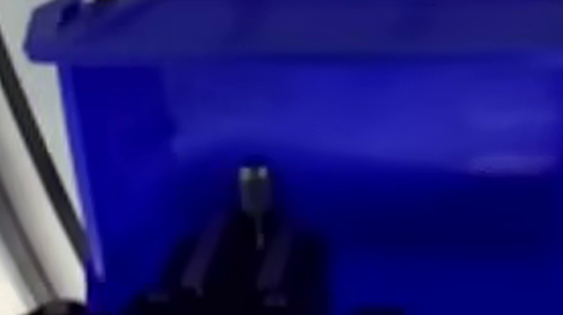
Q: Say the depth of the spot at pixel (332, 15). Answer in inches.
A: 7.4 inches
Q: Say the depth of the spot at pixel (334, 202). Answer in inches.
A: 10.1 inches
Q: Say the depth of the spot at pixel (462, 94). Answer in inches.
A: 9.2 inches
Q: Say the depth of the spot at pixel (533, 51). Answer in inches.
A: 6.1 inches
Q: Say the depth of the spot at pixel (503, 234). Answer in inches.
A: 9.7 inches
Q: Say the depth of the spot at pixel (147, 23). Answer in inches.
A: 7.6 inches
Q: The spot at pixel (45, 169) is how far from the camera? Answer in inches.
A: 11.2 inches
